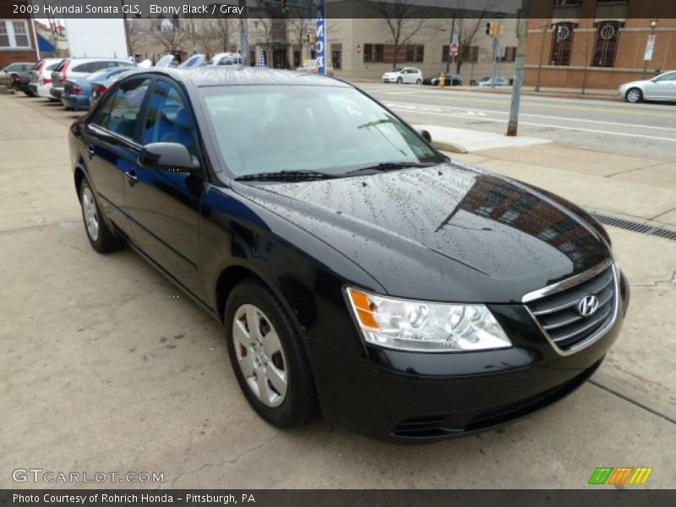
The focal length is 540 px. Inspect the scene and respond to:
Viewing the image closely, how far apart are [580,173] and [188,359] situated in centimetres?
673

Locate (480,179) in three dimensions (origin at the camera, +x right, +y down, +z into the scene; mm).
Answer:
(839, -436, 3188)

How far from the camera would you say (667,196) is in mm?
6562

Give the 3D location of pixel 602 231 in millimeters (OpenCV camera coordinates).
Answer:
(1399, -114, 2855)

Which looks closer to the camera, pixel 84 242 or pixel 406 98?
pixel 84 242

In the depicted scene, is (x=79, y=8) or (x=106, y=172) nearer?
(x=106, y=172)

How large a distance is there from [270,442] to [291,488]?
0.30 metres

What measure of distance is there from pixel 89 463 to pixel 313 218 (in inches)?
56.6

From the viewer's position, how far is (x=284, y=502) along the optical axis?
215cm

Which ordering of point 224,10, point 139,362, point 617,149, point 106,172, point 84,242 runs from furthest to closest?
point 224,10 → point 617,149 → point 84,242 → point 106,172 → point 139,362

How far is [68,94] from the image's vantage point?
51.6ft

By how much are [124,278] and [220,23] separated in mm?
63573

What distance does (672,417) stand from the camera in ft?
8.66

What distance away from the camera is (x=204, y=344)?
3.29m

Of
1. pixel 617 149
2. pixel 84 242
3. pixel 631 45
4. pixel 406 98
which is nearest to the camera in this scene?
pixel 84 242

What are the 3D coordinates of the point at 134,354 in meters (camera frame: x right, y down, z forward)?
(-1.19, 0.59, 3.17)

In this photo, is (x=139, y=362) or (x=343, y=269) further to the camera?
(x=139, y=362)

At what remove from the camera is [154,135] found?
11.3 ft

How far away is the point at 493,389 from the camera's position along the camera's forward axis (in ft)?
6.39

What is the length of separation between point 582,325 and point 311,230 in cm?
117

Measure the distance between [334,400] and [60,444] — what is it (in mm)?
1322

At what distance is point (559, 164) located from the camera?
8.72 meters

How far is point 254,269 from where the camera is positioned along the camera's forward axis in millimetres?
2371
